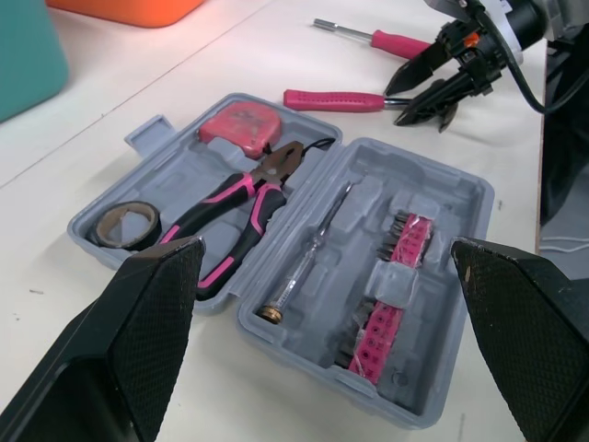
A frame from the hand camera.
How far does the camera sit from the point at (288, 294)?
[1] 48 cm [2] 22 cm
2
what depth is the point at (560, 26) at
[1] 12 cm [2] 30 cm [3] 19 cm
2
What is the depth separation between the point at (83, 182) and the point at (534, 168), the farther of the two?
[1] 3 cm [2] 8 cm [3] 5 cm
3
Between the point at (507, 266) and the point at (48, 289), how much farther out is the latter?
[1] 31 cm [2] 15 cm
2
the depth at the point at (91, 256)?
[1] 14 cm [2] 8 cm [3] 24 cm
3
I need the actual distance from the point at (83, 182) to the point at (560, 26), not the on-screen one.
[1] 70 cm [2] 119 cm [3] 42 cm
3
